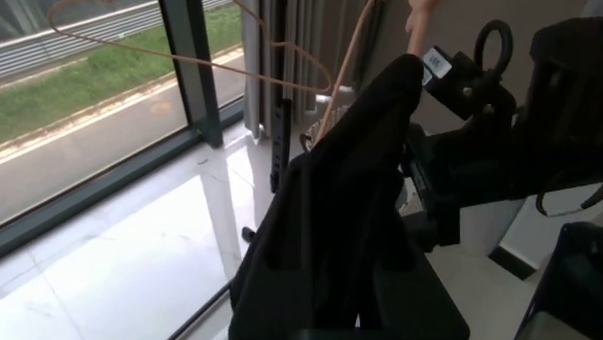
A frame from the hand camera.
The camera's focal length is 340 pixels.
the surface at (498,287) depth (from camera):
127 cm
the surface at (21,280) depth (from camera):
110 cm
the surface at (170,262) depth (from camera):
121 cm
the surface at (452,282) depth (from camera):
127 cm
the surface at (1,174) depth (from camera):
110 cm
